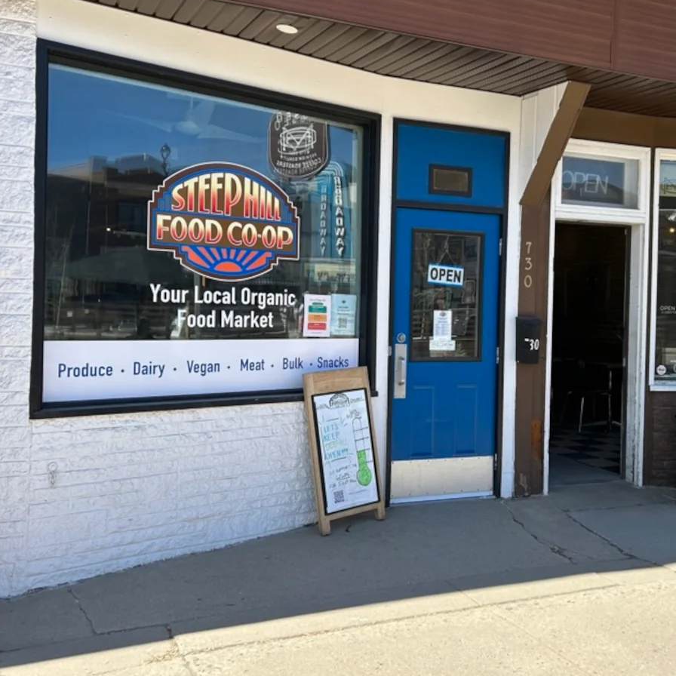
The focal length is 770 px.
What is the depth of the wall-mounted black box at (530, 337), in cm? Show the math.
Endpoints: (529, 315), (528, 364)
Physical span ≈ 39.0 cm
Span in pixels = sqrt((529 - 528)^2 + (364 - 315)^2) = 49 px
Depth = focal length * physical span / span in pixels = 770 * 39.0 / 49 = 612.9 cm
